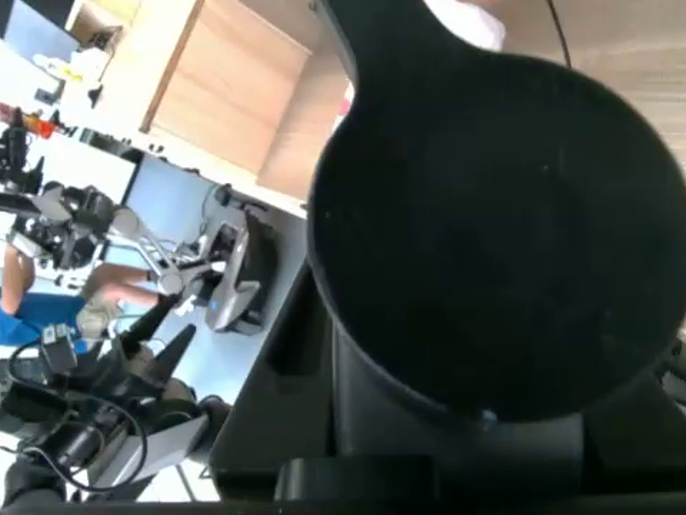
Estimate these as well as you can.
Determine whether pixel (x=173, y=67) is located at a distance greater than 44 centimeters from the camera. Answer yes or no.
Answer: Yes
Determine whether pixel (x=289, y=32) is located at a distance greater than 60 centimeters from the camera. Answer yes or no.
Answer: Yes
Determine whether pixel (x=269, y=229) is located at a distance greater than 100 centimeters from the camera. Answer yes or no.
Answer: Yes
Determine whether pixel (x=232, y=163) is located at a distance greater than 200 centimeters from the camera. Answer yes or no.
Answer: No
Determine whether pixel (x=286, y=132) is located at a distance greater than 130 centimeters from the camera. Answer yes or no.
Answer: No
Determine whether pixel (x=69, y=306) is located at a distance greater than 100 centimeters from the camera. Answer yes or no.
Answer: Yes
